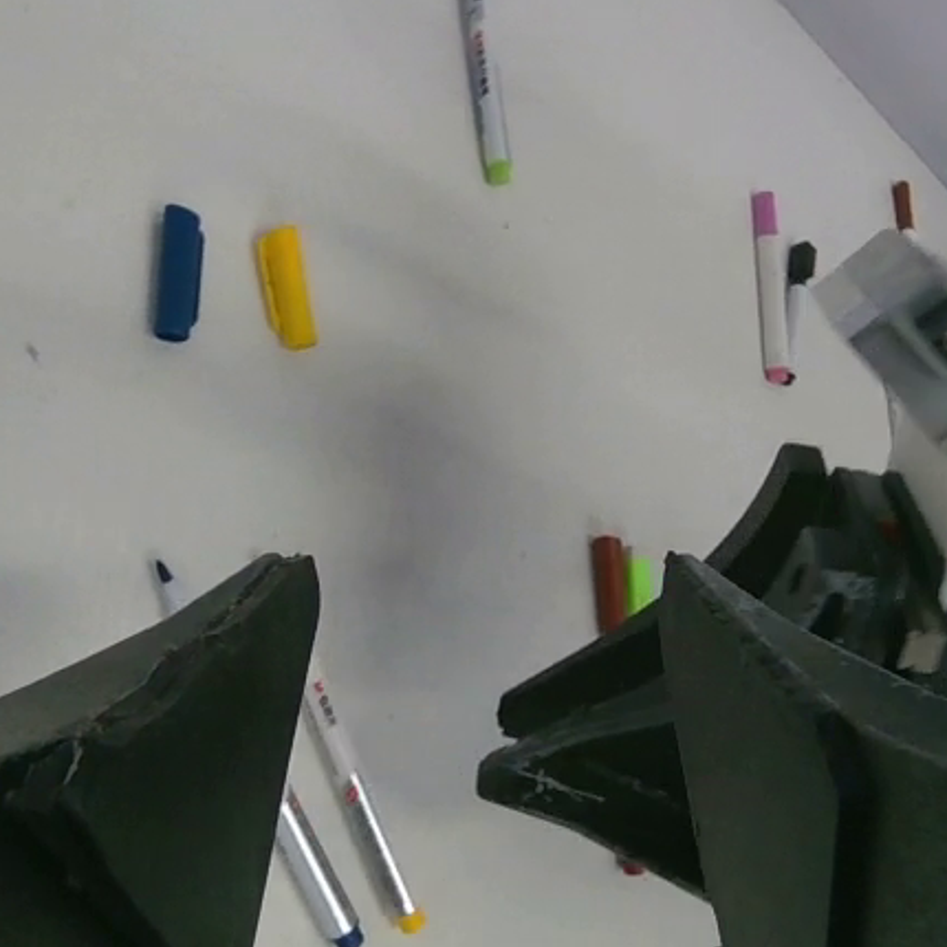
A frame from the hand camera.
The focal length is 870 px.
Question: Test item: indicate whether the white pen at (298, 844) is located left or right of the gripper.
Answer: Going by the photo, left.

